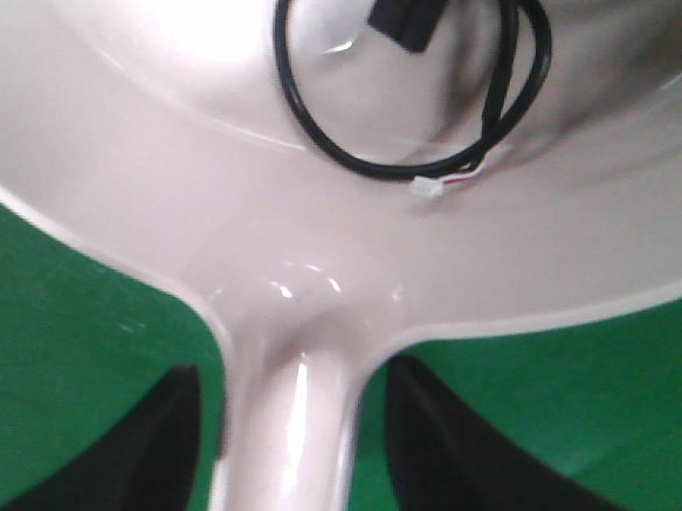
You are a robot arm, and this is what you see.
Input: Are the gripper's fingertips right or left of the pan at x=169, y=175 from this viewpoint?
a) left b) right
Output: b)
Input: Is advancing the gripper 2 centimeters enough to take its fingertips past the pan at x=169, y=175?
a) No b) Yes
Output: a)
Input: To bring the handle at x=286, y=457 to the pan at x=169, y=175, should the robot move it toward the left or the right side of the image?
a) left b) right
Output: a)
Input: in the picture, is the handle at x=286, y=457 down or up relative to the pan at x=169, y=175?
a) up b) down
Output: b)
